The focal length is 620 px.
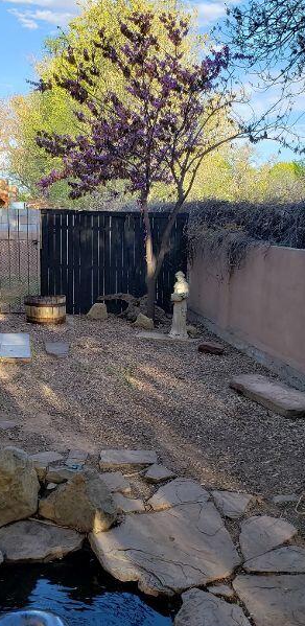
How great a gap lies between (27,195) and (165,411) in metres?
36.3

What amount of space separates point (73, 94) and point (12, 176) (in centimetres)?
2930

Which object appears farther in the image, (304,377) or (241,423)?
(304,377)

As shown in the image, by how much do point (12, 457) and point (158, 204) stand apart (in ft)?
34.6

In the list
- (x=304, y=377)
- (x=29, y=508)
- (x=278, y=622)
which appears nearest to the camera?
(x=278, y=622)

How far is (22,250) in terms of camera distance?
856 inches

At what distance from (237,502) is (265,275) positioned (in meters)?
4.63

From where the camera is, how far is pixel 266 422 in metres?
5.84

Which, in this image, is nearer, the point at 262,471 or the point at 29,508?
the point at 29,508

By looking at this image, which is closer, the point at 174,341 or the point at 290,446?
the point at 290,446

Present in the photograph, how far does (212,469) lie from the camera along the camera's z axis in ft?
15.5

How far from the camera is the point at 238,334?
9339 millimetres

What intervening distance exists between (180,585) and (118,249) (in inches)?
365

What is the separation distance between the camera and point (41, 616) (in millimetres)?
2959

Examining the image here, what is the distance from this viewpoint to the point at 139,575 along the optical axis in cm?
325

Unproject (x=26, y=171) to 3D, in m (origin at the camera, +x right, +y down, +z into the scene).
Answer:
(-7.31, -8.18, 35.80)

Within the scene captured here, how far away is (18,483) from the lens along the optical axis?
12.4 ft

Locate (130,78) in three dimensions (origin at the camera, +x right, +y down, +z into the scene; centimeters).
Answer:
(-38, -391, 1038)

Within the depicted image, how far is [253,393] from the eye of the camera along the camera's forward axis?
258 inches

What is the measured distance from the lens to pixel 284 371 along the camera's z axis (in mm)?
7505

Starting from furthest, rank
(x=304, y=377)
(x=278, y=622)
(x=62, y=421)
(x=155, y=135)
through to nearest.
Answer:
(x=155, y=135)
(x=304, y=377)
(x=62, y=421)
(x=278, y=622)

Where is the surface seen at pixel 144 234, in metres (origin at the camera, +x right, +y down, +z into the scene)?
(-0.15, -1.53, 12.04)

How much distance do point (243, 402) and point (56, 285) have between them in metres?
6.23
